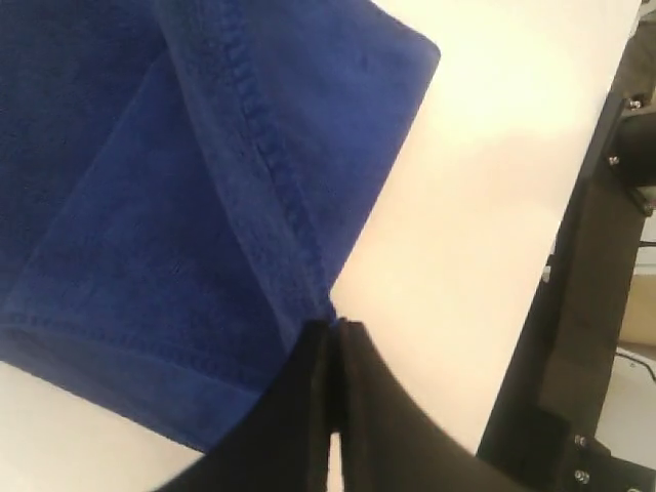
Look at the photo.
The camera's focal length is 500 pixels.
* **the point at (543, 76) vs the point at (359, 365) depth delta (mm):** 353
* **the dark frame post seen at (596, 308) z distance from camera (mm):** 566
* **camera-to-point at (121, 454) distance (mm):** 245
